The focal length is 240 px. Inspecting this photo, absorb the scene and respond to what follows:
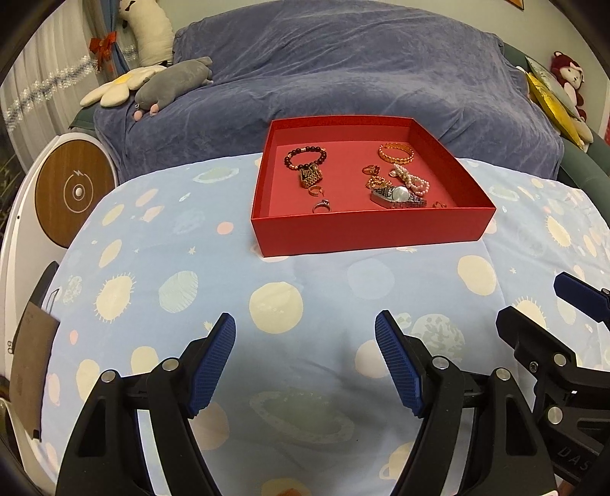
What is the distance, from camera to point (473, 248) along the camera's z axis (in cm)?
21.1

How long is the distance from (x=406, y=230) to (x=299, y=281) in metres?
0.108

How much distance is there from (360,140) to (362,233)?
0.240 metres

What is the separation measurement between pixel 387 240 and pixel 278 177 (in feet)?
0.570

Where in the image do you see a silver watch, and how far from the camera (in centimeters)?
(398,197), 24.8 centimeters

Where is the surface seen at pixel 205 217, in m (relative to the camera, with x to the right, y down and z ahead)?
(-0.124, -0.048, 0.268)

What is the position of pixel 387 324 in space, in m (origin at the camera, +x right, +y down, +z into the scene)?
(0.037, 0.031, 0.101)

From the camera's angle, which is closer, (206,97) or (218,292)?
(218,292)

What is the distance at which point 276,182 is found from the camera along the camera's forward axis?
0.297 metres

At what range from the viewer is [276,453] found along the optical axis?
0.390 ft

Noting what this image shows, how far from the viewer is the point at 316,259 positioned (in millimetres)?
218

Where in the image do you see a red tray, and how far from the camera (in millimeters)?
[366, 229], 198 millimeters

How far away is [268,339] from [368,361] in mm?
78

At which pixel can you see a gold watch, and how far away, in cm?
[311, 176], 28.1 cm

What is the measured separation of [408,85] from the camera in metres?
0.653

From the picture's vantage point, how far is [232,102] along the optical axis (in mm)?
674

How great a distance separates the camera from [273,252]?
217 millimetres

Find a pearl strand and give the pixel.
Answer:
(412, 179)

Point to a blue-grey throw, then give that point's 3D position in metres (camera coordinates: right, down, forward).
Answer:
[343, 76], at (0.141, -0.684, 0.702)

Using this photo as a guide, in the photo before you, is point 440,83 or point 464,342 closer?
point 464,342

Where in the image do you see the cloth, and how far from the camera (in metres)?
[172, 286], 0.210 metres

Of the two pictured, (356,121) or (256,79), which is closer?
(356,121)

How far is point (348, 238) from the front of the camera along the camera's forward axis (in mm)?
206
